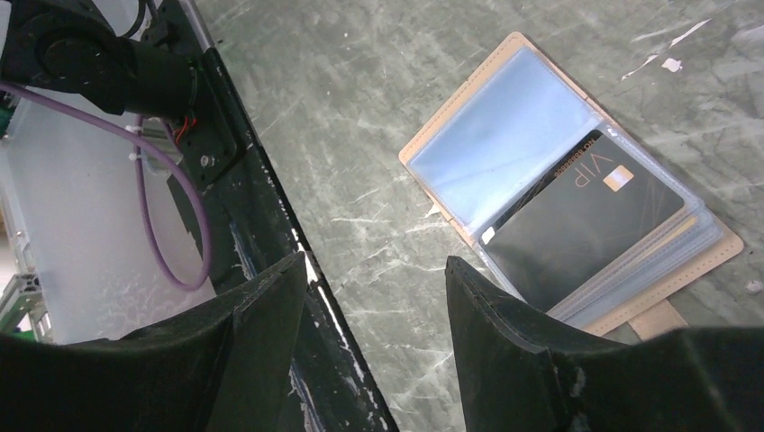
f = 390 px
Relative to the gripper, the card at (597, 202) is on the right.
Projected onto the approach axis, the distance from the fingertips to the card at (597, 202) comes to 45 mm.
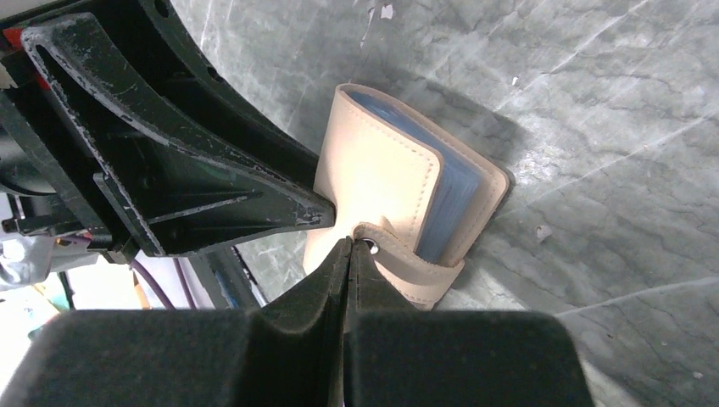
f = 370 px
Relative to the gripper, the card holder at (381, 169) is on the right.
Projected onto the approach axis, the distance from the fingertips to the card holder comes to 19 mm.
